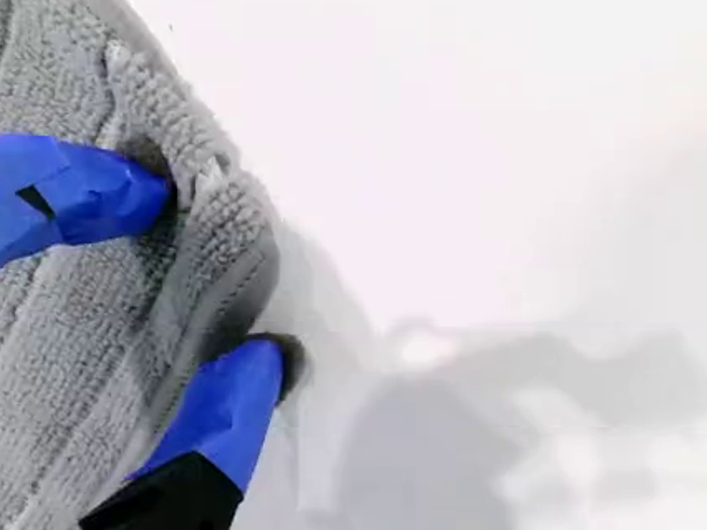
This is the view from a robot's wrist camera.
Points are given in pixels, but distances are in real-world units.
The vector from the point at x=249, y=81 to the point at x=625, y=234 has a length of 70 mm.
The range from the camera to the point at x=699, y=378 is 120 mm.
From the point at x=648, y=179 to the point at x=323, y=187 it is 54 mm.
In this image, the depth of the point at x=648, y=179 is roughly 116 mm.
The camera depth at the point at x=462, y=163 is 126 mm.
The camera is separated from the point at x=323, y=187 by 136 mm.
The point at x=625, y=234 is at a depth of 119 mm.
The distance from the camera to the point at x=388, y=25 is 125 mm.
